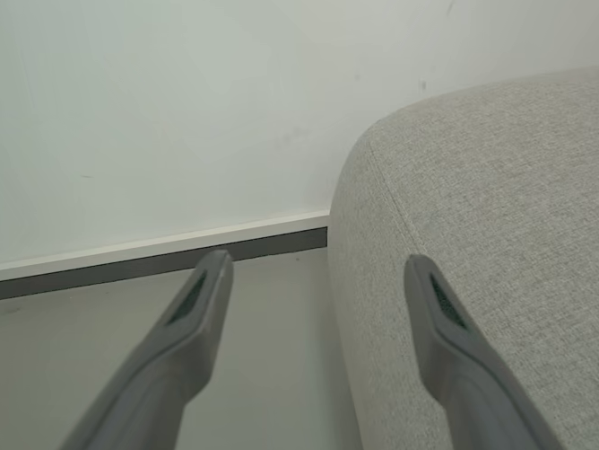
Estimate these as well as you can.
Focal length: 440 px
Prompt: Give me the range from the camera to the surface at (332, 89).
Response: 57.9 cm

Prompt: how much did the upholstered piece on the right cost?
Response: Can't tell its price from a photo.

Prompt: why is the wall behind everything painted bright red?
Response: It isn't red, it's white.

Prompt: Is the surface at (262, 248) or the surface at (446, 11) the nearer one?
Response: The surface at (446, 11)

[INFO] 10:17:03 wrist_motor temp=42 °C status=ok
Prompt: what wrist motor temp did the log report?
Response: 42 °C

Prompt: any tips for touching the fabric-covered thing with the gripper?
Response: Press gently, avoid snagging the fabric.

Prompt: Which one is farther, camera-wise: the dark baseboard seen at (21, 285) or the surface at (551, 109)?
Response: The dark baseboard seen at (21, 285)

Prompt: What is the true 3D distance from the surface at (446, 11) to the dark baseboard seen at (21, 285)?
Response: 74.8 cm

